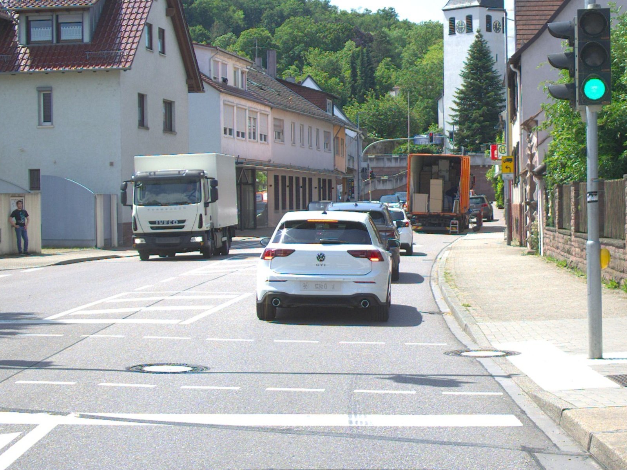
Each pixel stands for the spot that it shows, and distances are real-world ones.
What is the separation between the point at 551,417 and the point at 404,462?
2117 millimetres

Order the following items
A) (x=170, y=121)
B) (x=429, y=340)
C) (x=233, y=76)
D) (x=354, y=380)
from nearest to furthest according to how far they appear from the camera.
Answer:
(x=354, y=380)
(x=429, y=340)
(x=170, y=121)
(x=233, y=76)

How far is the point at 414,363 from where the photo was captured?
12.9 meters

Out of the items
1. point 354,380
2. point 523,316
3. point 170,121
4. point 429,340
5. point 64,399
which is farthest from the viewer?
point 170,121

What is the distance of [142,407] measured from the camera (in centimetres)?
1002

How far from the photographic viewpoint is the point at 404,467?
7911mm

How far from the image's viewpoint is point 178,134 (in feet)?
187

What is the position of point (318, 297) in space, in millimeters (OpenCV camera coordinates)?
(65, 787, 16957)

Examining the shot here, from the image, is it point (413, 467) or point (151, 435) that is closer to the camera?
point (413, 467)

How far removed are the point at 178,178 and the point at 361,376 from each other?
27536mm

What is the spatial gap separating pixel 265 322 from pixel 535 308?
154 inches

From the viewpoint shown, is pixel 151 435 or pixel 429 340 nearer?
pixel 151 435

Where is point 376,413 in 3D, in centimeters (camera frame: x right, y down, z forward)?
(46, 130, 981)

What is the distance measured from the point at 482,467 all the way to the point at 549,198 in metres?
31.5

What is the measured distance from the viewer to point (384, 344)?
14.7 meters

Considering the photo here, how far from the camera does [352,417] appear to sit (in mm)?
9687

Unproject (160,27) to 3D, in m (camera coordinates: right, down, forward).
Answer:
(-6.27, -8.47, 55.25)

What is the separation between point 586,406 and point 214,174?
29717 millimetres

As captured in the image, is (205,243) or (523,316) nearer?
(523,316)

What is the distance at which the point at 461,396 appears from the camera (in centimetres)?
1075

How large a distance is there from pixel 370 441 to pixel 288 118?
228 ft

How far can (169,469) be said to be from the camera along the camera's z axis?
7714mm

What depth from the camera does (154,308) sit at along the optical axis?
750 inches
